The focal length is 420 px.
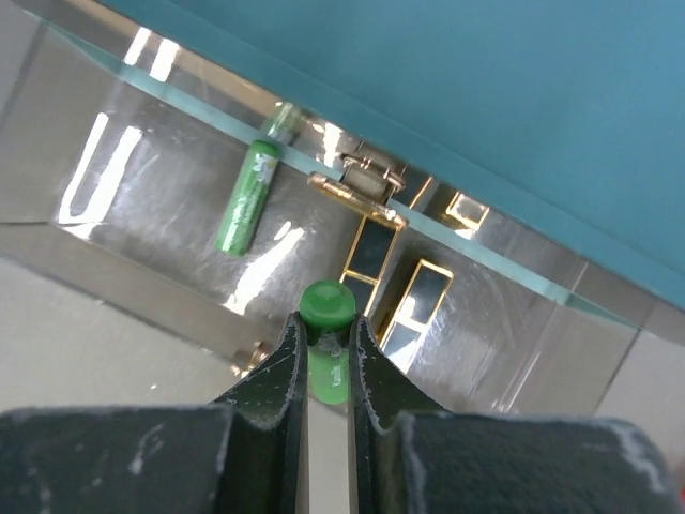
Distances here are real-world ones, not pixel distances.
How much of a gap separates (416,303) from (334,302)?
13.2cm

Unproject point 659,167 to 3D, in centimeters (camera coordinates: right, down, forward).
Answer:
(9.0, -2.6, 11.8)

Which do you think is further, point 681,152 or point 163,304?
point 163,304

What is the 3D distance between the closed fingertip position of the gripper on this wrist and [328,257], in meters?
0.123

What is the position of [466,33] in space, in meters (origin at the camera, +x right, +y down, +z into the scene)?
(0.033, -0.061, 0.111)

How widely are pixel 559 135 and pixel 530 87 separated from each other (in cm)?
1.5

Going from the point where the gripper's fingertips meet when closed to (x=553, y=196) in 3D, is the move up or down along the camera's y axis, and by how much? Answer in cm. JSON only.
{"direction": "up", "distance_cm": 3.8}

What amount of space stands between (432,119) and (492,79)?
2.0cm

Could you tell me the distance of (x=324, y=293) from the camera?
130 mm

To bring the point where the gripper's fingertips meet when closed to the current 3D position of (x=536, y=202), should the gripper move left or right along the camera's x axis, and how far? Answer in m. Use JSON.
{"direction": "right", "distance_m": 0.058}

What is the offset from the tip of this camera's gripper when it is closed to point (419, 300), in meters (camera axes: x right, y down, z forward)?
(0.049, 0.004, 0.101)

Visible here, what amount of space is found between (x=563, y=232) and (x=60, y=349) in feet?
0.971

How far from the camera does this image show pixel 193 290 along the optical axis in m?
0.270

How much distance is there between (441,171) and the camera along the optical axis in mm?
114

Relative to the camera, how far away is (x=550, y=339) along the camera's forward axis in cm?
28.7

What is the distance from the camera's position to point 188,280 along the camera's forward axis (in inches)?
10.58

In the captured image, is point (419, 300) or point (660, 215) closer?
point (660, 215)

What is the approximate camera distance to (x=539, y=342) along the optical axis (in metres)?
0.286

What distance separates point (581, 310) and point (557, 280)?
0.079ft

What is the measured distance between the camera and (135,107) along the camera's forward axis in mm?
256

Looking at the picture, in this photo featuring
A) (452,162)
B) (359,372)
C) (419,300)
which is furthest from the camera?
(419,300)

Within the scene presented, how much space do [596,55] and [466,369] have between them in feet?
0.709

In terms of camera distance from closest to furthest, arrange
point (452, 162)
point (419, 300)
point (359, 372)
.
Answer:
point (359, 372)
point (452, 162)
point (419, 300)

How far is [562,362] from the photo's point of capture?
28.9 cm

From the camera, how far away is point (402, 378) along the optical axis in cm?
8.6

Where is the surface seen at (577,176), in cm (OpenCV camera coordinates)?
(6.6, -2.4, 11.7)

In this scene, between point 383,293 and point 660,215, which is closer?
point 660,215
